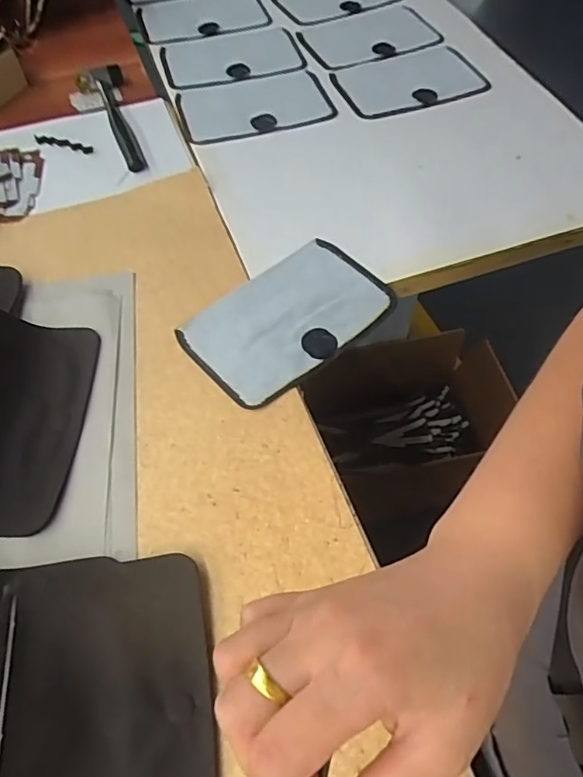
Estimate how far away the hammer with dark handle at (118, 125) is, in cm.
77.1
